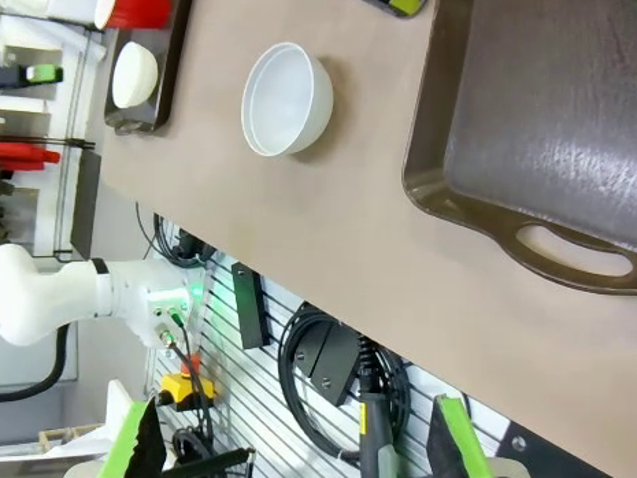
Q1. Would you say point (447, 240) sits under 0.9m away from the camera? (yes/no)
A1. yes

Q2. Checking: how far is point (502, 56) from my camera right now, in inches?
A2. The depth is 13.4in.

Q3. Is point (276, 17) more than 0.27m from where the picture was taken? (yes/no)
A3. yes

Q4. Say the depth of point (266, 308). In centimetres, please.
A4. 79.5cm.

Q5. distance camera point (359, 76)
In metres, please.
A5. Roughly 0.455m.

